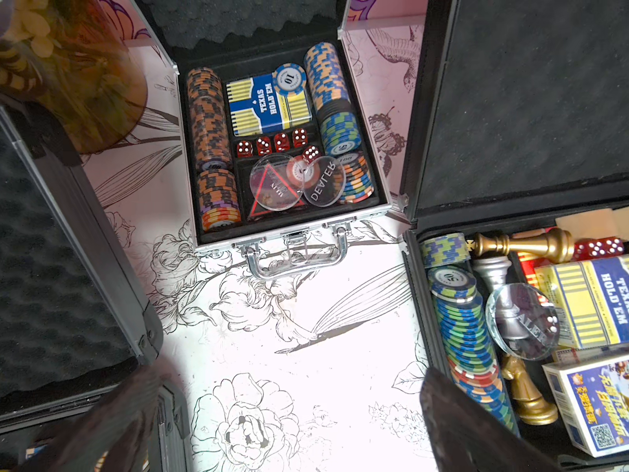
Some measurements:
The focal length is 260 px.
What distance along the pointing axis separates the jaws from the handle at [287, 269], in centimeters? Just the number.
16.7
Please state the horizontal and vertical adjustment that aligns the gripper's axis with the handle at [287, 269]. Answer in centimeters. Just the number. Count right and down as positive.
(-0.2, 7.0)
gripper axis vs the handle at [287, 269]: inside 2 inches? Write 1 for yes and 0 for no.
0
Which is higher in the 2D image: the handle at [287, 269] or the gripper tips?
the handle at [287, 269]
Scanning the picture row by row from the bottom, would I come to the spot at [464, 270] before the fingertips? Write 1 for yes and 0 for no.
0
